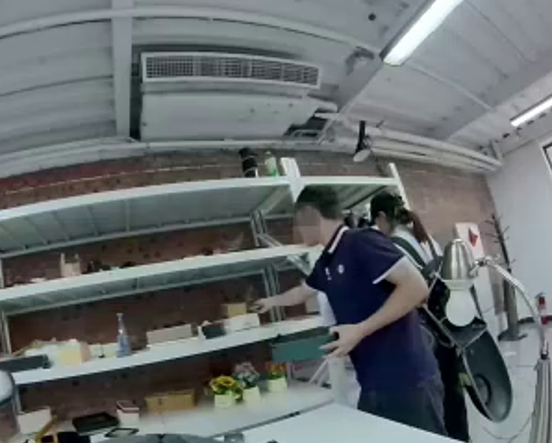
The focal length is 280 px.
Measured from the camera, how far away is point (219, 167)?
2.507 meters

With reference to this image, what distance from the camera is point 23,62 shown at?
1.311 m

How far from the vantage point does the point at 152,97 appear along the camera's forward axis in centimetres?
178.6

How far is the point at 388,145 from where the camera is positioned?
11.077 feet

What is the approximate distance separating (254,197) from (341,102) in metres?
1.531

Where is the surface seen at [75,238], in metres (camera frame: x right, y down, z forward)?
(-1.384, 0.056, 1.650)

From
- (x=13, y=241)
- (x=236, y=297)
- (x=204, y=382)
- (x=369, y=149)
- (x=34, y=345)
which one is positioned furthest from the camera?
(x=369, y=149)

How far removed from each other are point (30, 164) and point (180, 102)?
1.267 m

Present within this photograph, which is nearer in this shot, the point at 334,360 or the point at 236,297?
the point at 334,360

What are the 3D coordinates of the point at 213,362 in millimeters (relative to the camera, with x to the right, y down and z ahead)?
(-403, 1015, 1853)

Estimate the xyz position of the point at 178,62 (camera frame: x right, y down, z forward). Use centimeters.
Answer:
(-54.1, -105.4, 171.8)

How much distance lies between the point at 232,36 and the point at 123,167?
4.270 feet

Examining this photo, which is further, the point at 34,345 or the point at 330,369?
the point at 330,369

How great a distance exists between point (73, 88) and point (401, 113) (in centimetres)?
354.6

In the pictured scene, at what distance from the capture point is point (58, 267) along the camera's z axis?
1554 millimetres

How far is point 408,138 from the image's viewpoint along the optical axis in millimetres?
3345

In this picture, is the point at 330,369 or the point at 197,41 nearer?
the point at 330,369

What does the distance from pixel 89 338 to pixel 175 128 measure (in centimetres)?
173.9

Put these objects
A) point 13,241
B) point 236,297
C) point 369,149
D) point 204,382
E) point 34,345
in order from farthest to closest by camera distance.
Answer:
point 369,149
point 236,297
point 204,382
point 13,241
point 34,345

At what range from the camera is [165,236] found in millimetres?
2017

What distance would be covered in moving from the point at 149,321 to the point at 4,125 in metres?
2.018

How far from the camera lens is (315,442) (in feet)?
2.143

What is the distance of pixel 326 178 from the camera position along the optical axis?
6.735 ft
